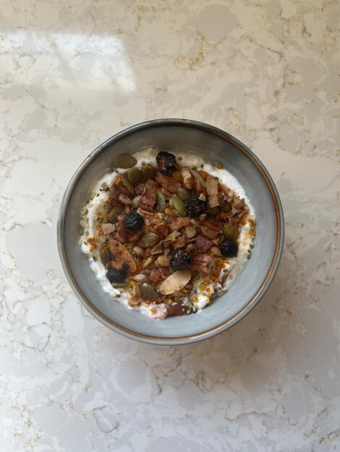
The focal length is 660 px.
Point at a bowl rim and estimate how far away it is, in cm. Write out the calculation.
Location: (222, 324)
Endpoints: (92, 313), (252, 153)
Size in the image = √((252 − 92)² + (313 − 153)²) = 226 px
Physical size ≈ 13.8 cm
Depth = focal length × physical size / size in the image = 660 × 13.8 / 226 = 40.3 cm
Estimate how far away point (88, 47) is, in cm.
45.3
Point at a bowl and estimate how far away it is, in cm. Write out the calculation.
Location: (241, 284)
Endpoints: (122, 333), (228, 134)
Size in the image = √((228 − 122)² + (333 − 134)²) = 225 px
Physical size ≈ 14.0 cm
Depth = focal length × physical size / size in the image = 660 × 14.0 / 225 = 41.1 cm
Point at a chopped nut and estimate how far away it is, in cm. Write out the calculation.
Location: (121, 255)
Endpoints: (108, 240), (134, 271)
Size in the image = √((134 − 108)² + (271 − 240)²) = 40 px
Physical size ≈ 2.6 cm
Depth = focal length × physical size / size in the image = 660 × 2.6 / 40 = 42.9 cm
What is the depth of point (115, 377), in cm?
45.0
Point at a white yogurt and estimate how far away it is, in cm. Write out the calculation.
Location: (103, 198)
Endpoints: (82, 225), (249, 229)
Size in the image = √((249 − 82)² + (229 − 225)²) = 167 px
Physical size ≈ 10.7 cm
Depth = focal length × physical size / size in the image = 660 × 10.7 / 167 = 42.3 cm
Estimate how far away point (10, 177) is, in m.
0.45
